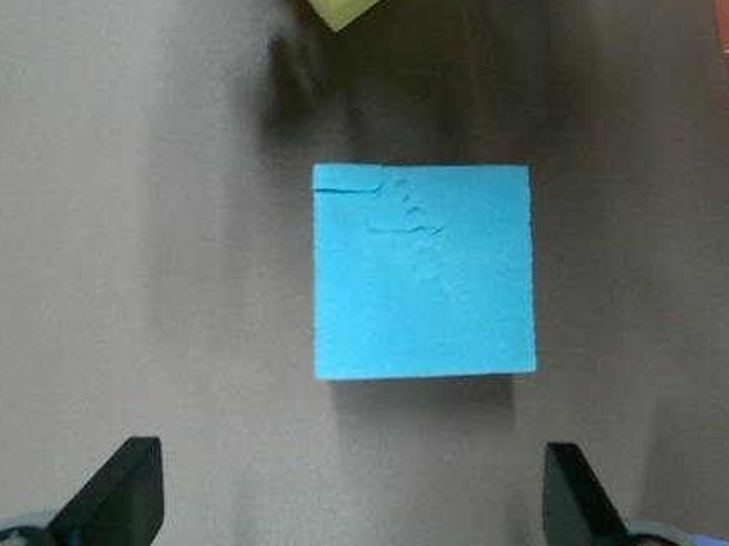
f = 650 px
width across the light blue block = 6.1 centimeters.
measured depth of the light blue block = 18.1 centimeters.
